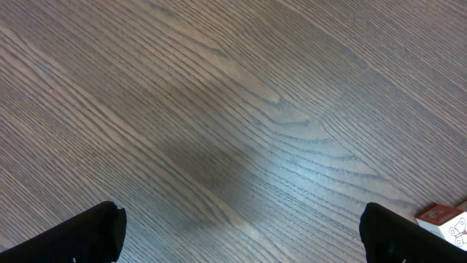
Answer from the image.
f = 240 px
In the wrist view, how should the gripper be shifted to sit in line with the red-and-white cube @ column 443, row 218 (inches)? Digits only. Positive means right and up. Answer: (7.9, -4.0)
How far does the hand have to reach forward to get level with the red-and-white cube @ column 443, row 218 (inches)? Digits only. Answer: 3.7
